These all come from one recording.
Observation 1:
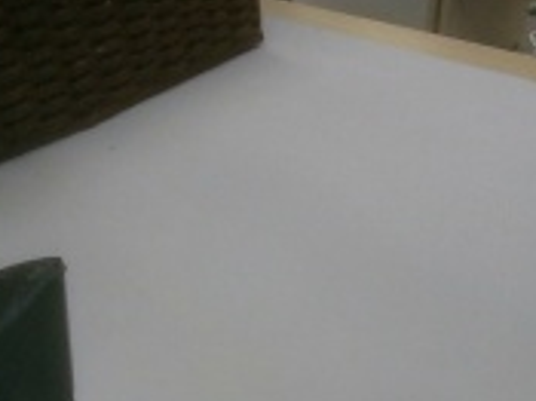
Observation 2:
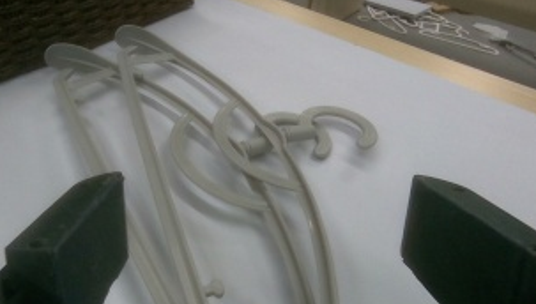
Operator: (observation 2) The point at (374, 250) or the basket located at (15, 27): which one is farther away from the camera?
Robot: The basket located at (15, 27) is further away.
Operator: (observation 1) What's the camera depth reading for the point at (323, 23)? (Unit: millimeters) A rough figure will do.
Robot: The camera is 643 mm from the point at (323, 23).
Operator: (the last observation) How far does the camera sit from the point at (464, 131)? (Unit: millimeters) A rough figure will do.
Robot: 358 mm, roughly.
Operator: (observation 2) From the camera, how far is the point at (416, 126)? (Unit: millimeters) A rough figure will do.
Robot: Around 356 mm.
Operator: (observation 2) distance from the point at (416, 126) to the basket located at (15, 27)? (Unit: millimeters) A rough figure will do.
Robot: Just about 376 mm.
